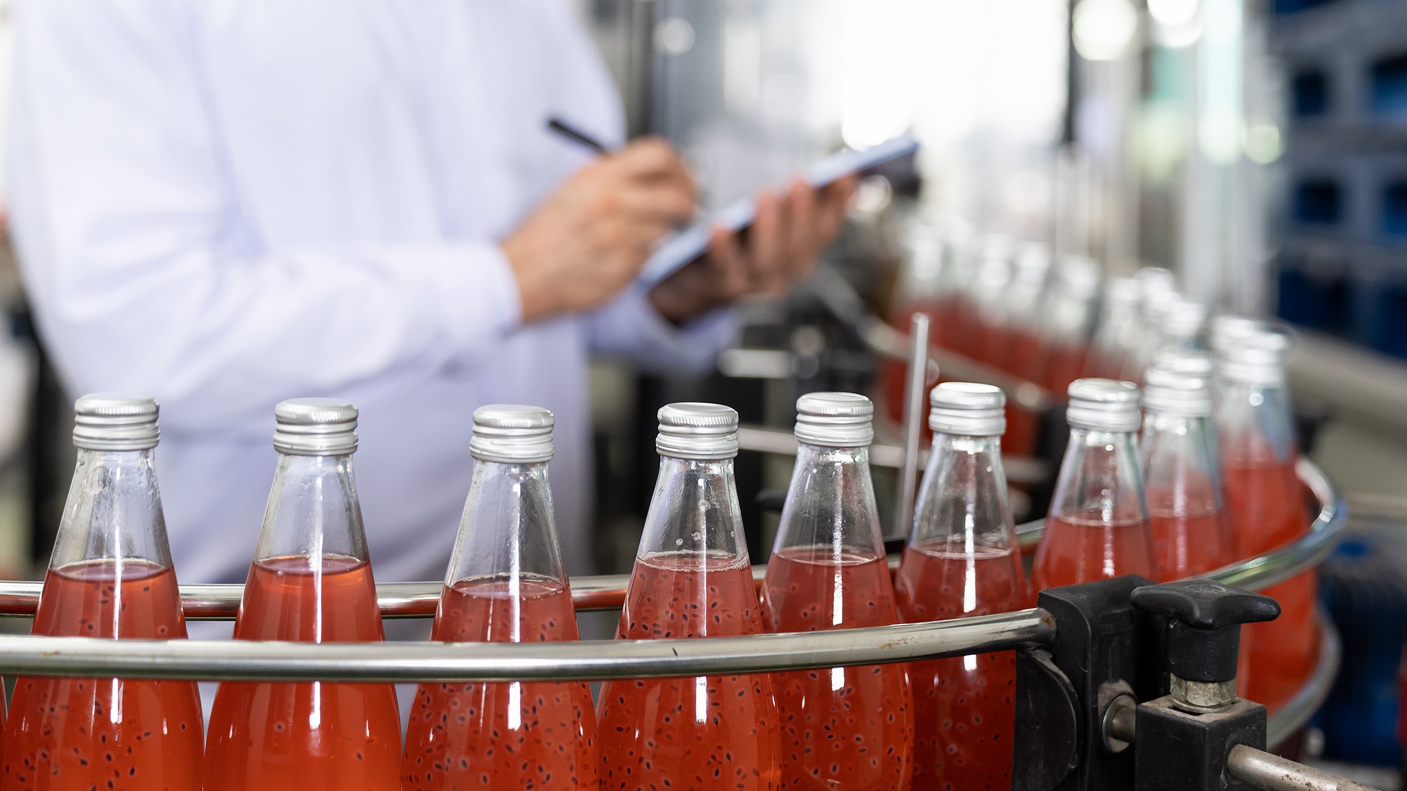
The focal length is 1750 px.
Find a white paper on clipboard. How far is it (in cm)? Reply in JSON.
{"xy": [744, 208], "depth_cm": 135.9}
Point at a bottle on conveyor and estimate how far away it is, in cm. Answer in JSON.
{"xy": [508, 613], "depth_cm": 60.7}
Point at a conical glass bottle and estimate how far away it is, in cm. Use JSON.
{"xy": [307, 610], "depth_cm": 60.9}
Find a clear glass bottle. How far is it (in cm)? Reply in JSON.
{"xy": [1267, 501], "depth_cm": 82.4}
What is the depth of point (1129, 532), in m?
0.695
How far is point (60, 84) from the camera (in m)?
1.048
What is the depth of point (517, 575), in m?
0.609
